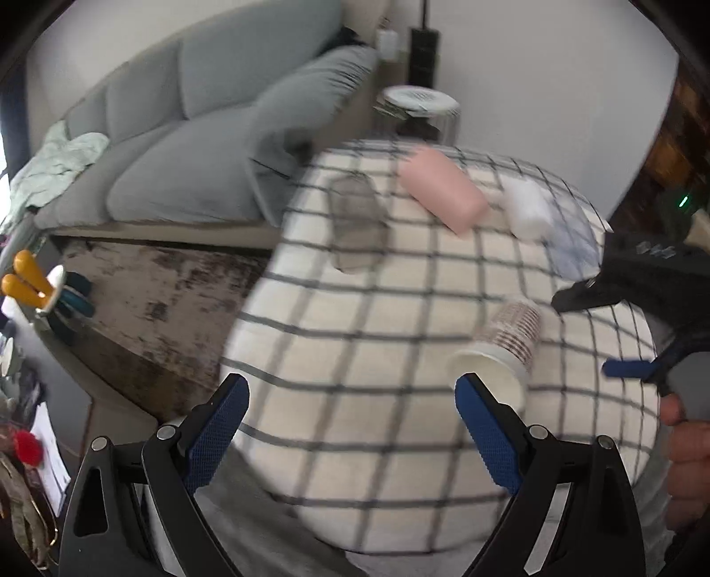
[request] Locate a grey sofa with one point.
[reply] <178, 133>
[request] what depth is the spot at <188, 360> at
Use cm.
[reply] 74.2
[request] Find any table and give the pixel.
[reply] <355, 311>
